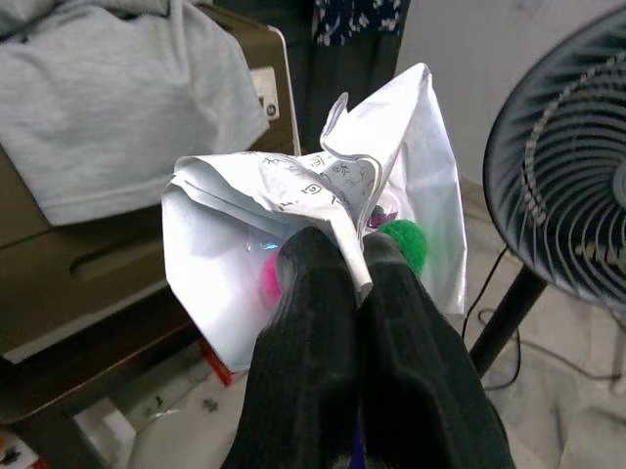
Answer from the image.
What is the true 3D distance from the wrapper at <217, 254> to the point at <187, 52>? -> Roughly 234 mm
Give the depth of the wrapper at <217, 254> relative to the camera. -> Roughly 120 mm
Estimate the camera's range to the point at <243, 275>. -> Roughly 121 mm
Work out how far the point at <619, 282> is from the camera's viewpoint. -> Roughly 352 mm
